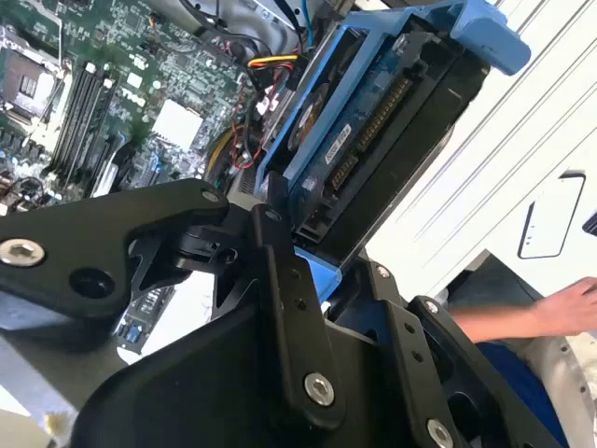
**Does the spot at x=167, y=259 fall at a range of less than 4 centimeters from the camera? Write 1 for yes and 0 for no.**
0

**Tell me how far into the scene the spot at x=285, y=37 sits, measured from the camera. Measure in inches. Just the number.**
15.3

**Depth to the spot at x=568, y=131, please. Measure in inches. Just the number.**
17.5

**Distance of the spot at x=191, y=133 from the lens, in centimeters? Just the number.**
42.2

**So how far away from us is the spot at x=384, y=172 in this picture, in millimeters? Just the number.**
113

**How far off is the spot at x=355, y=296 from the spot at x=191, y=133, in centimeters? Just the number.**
35.7

